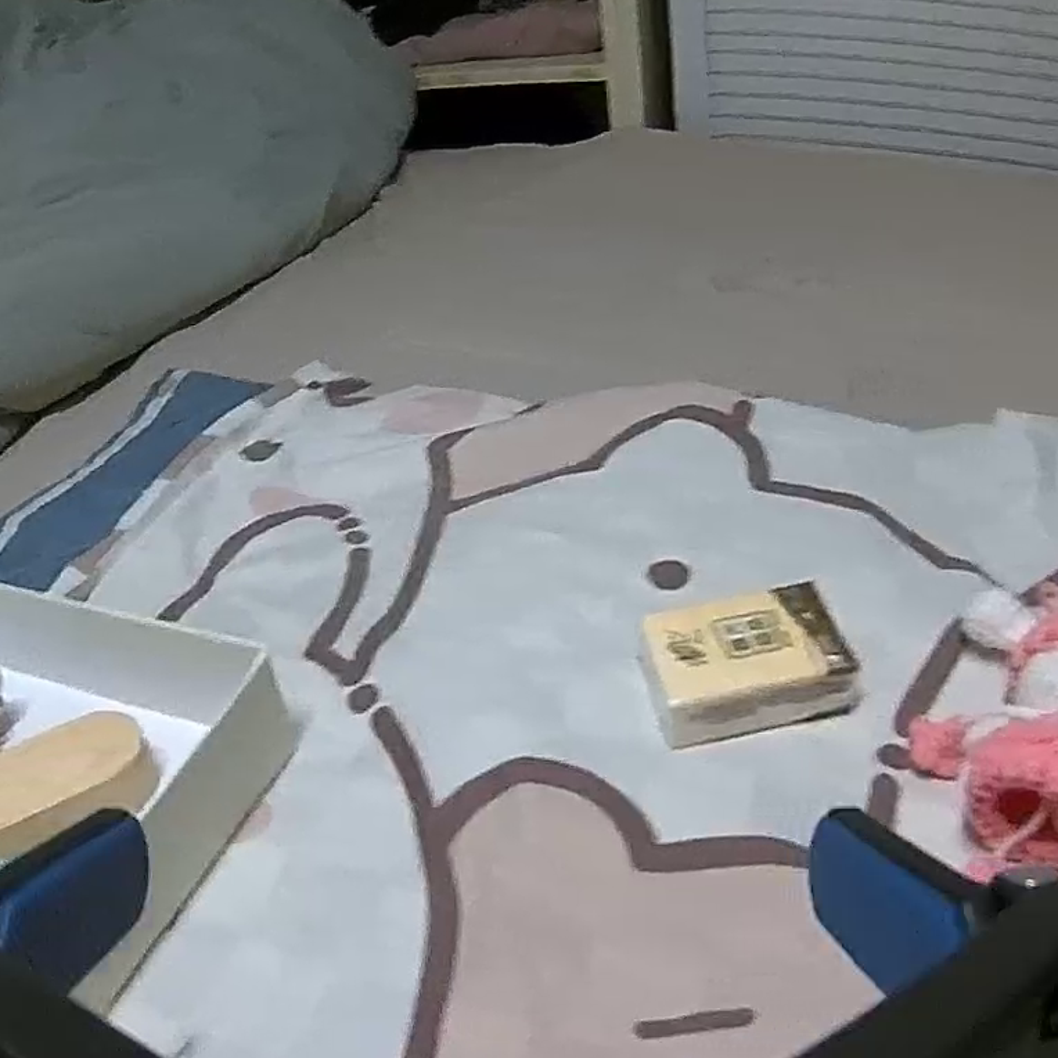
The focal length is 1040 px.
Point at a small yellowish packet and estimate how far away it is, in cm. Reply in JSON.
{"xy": [747, 683], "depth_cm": 35.4}
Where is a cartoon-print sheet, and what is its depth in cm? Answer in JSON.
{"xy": [536, 711], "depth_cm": 38.6}
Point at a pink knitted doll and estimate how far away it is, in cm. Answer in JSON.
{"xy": [1055, 759], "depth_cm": 27.2}
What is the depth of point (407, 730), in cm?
38.7
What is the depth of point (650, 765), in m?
0.359
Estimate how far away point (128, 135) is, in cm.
86.1
